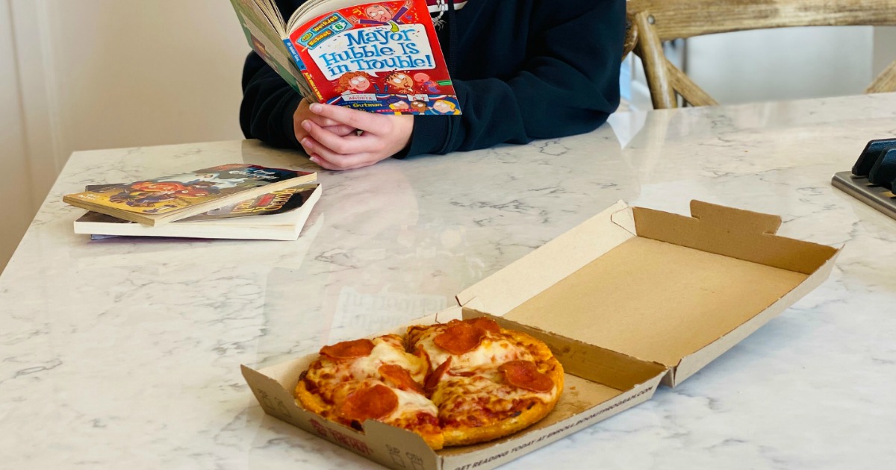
[request] Which of the pizza slice seen at (485, 379) and the spot at (106, 213) is at the greater distance from the camera?
[1] the pizza slice seen at (485, 379) [2] the spot at (106, 213)
[reply] 2
[request] Which of the book cover seen at (187, 192) and the open pizza box lid seen at (658, 283) is at the greater distance from the camera?
[1] the open pizza box lid [2] the book cover
[reply] 2
[request] Which of the spot at (543, 68) and the pizza crust is at the greater distance from the camera?
[1] the pizza crust [2] the spot at (543, 68)
[reply] 2
